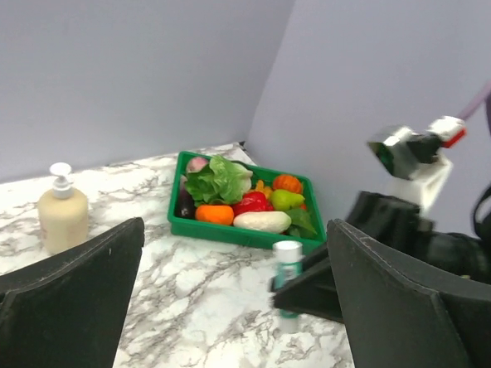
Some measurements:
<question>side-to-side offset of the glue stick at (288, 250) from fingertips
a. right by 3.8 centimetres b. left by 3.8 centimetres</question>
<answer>a</answer>
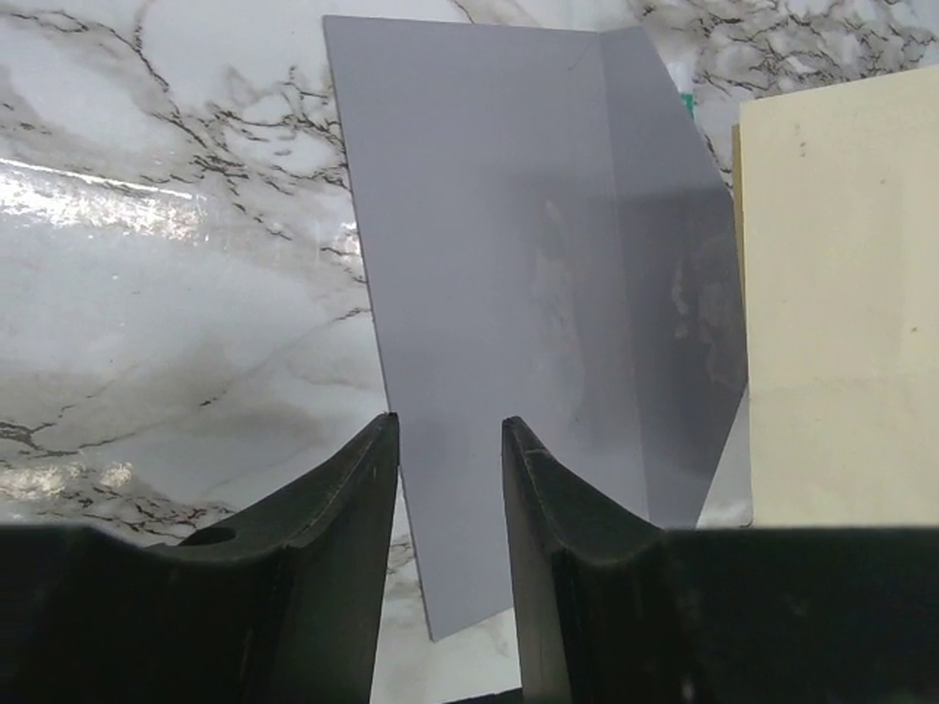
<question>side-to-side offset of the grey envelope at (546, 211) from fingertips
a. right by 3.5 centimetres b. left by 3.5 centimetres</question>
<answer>a</answer>
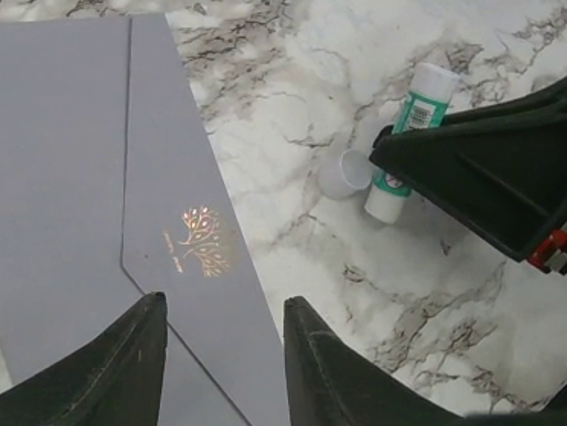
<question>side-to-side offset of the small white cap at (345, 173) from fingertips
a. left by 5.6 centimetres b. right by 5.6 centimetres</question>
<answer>b</answer>
